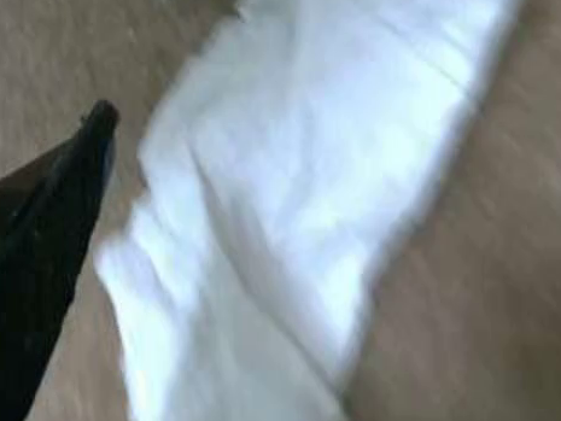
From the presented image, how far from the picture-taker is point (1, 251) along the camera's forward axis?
8.8 centimetres

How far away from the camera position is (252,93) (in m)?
0.182

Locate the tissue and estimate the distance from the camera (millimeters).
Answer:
[325,173], 174 millimeters

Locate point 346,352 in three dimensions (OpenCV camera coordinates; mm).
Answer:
(20, 31, 171)

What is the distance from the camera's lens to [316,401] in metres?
0.171

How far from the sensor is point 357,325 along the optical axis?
17.2cm

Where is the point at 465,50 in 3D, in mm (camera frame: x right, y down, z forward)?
(55, -36, 168)

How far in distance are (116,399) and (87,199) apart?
0.085 meters

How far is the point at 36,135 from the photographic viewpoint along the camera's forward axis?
206mm

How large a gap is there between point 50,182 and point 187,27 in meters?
0.112

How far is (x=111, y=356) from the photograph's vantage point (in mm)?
189

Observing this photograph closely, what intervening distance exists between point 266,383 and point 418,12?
93 mm

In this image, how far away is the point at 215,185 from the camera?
178mm

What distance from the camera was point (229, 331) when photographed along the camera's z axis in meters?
0.171

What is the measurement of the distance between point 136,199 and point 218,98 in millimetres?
38
